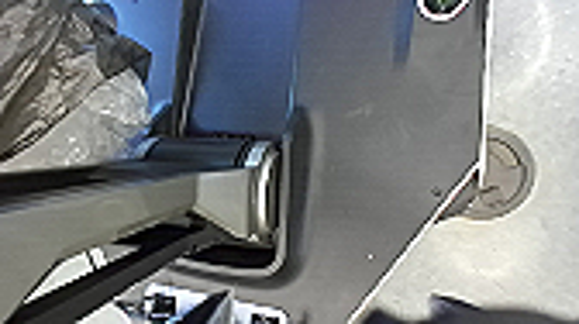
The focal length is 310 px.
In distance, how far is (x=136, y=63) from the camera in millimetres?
325

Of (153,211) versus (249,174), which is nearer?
(153,211)

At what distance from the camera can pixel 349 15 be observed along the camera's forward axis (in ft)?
1.53

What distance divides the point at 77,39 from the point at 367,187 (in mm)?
381

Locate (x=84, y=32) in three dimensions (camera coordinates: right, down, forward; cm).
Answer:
(-18.3, -11.6, 27.8)

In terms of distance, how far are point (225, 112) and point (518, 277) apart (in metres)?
0.63

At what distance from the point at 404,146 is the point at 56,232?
41.6cm

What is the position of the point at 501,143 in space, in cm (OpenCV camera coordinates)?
(38.6, -3.4, 56.4)

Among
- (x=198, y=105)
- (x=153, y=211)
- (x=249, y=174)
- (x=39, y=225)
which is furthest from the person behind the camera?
(x=198, y=105)

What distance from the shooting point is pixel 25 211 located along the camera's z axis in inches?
5.80

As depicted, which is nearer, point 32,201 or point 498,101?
point 32,201

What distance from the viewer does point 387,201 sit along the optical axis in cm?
45.5

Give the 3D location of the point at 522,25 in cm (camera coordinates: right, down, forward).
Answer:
(42.0, -24.6, 56.0)

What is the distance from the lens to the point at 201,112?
54.0 cm

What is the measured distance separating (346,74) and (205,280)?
378 mm

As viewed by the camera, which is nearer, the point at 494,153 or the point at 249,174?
the point at 249,174

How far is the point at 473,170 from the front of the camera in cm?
43.0

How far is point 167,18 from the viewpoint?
509mm

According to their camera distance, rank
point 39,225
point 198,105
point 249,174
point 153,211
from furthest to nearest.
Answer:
1. point 198,105
2. point 249,174
3. point 153,211
4. point 39,225

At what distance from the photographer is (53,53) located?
10.08 inches

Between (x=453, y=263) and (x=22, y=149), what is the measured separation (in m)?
0.69

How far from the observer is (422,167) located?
0.45m

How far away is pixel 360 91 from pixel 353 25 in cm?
9.9
